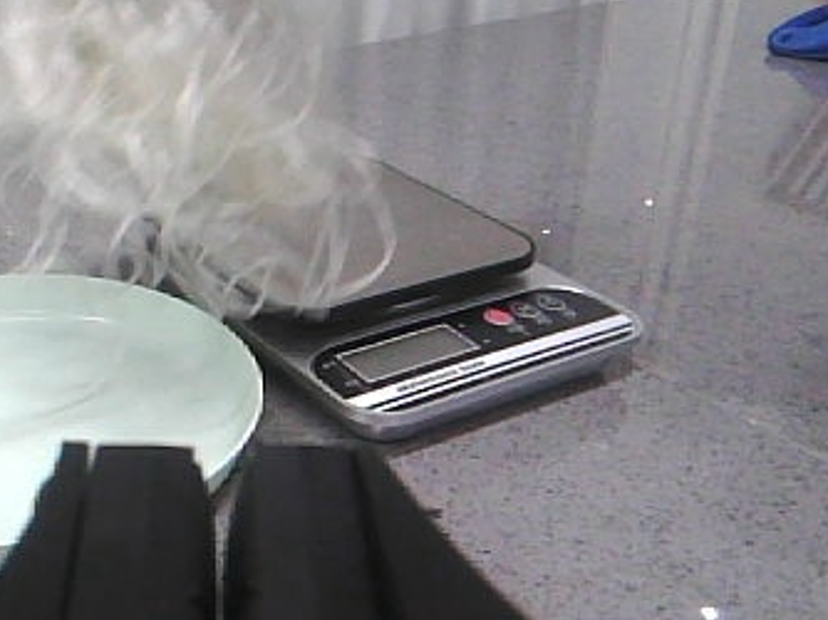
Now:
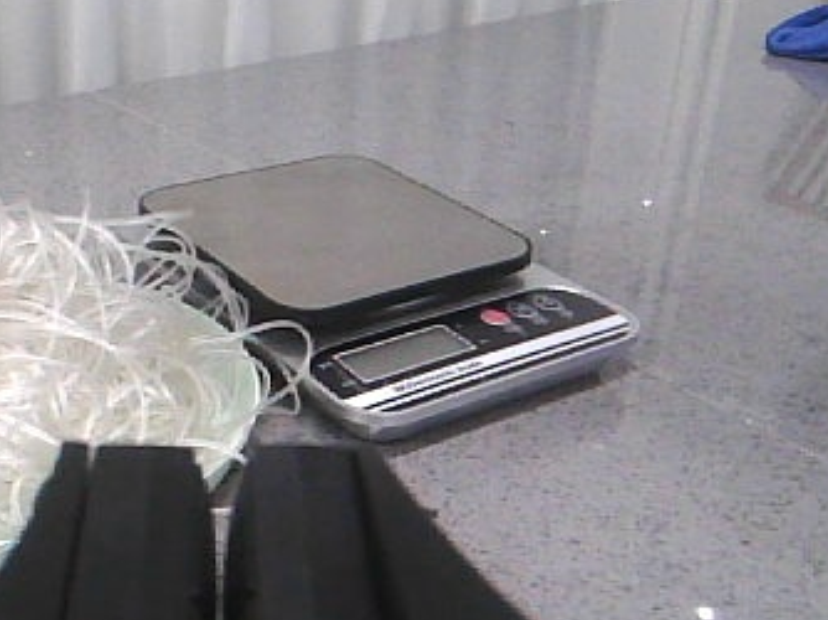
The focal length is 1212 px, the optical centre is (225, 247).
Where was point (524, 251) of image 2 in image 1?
[527, 251]
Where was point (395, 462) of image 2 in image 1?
[397, 462]
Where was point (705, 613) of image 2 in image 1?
[709, 613]
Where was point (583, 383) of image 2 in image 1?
[586, 383]
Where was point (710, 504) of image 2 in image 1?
[713, 504]
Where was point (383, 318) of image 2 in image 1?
[385, 318]
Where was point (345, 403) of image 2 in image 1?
[348, 402]
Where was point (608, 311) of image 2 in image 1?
[611, 310]
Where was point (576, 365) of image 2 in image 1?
[579, 365]
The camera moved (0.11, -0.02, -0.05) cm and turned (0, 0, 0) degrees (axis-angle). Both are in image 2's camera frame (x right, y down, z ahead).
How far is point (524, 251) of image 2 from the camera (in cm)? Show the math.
In image 1: (527, 251)
Lens distortion: small
Corrected for the turn = (527, 251) rotated by (0, 0, 0) degrees = (527, 251)
Disparity in x = 527 - 524 = 3 px, too small to triangulate
Depth by eye ≈ 52.1 cm
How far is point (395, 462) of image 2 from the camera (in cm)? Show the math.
In image 1: (397, 462)
Lens distortion: small
Corrected for the turn = (397, 462) rotated by (0, 0, 0) degrees = (397, 462)
Disparity in x = 397 - 395 = 2 px, too small to triangulate
Depth by eye ≈ 43.1 cm
